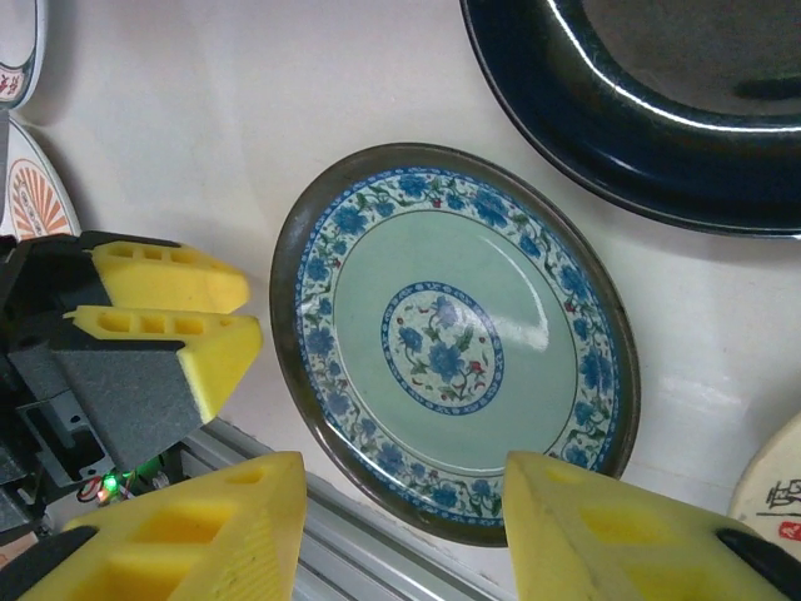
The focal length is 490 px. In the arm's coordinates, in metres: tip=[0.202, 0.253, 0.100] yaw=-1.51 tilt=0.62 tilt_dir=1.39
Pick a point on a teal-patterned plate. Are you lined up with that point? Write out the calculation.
Teal-patterned plate: pixel (452, 331)
Going straight down, the gripper lands at: (551, 337)
Error right in the image ≈ -0.037 m
Error up in the image ≈ -0.007 m
Image right, in the arm's axes = (cos(yaw), sin(yaw)) = (cos(-1.51), sin(-1.51)) = (0.061, -0.998)
Image up, in the arm's axes = (-sin(yaw), cos(yaw)) = (0.998, 0.061)
Move = error right * image right + error up * image up = -0.037 * (0.061, -0.998) + (-0.007) * (0.998, 0.061) = (-0.009, 0.036) m
New position = tip + move = (0.202, 0.253) + (-0.009, 0.036) = (0.193, 0.289) m
Length of the move = sqrt((-0.009)^2 + 0.036^2) = 0.037 m
Lined up (within 0.02 m)? 0.037 >= 0.02, so no
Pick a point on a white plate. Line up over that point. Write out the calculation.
White plate: pixel (766, 503)
Going straight down, the gripper lands at: (551, 337)
Error right in the image ≈ 0.062 m
Error up in the image ≈ -0.029 m
Image right, in the arm's axes = (cos(yaw), sin(yaw)) = (cos(-1.51), sin(-1.51)) = (0.061, -0.998)
Image up, in the arm's axes = (-sin(yaw), cos(yaw)) = (0.998, 0.061)
Move = error right * image right + error up * image up = 0.062 * (0.061, -0.998) + (-0.029) * (0.998, 0.061) = (-0.025, -0.064) m
New position = tip + move = (0.202, 0.253) + (-0.025, -0.064) = (0.177, 0.189) m
Length of the move = sqrt((-0.025)^2 + (-0.064)^2) = 0.069 m
Already lined up (within 0.02 m)? 0.069 >= 0.02, so no
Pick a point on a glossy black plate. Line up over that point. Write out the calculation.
Glossy black plate: pixel (663, 103)
Going straight down, the gripper lands at: (551, 337)
Error right in the image ≈ 0.022 m
Error up in the image ≈ 0.070 m
Image right, in the arm's axes = (cos(yaw), sin(yaw)) = (cos(-1.51), sin(-1.51)) = (0.061, -0.998)
Image up, in the arm's axes = (-sin(yaw), cos(yaw)) = (0.998, 0.061)
Move = error right * image right + error up * image up = 0.022 * (0.061, -0.998) + 0.070 * (0.998, 0.061) = (0.071, -0.018) m
New position = tip + move = (0.202, 0.253) + (0.071, -0.018) = (0.273, 0.235) m
Length of the move = sqrt(0.071^2 + (-0.018)^2) = 0.073 m
Already lined up (within 0.02 m)? 0.073 >= 0.02, so no
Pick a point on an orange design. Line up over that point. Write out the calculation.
Orange design: pixel (38, 209)
Going straight down, the gripper lands at: (551, 337)
Error right in the image ≈ -0.391 m
Error up in the image ≈ 0.010 m
Image right, in the arm's axes = (cos(yaw), sin(yaw)) = (cos(-1.51), sin(-1.51)) = (0.061, -0.998)
Image up, in the arm's axes = (-sin(yaw), cos(yaw)) = (0.998, 0.061)
Move = error right * image right + error up * image up = -0.391 * (0.061, -0.998) + 0.010 * (0.998, 0.061) = (-0.014, 0.391) m
New position = tip + move = (0.202, 0.253) + (-0.014, 0.391) = (0.188, 0.644) m
Length of the move = sqrt((-0.014)^2 + 0.391^2) = 0.391 m
Already lined up (within 0.02 m)? 0.391 >= 0.02, so no
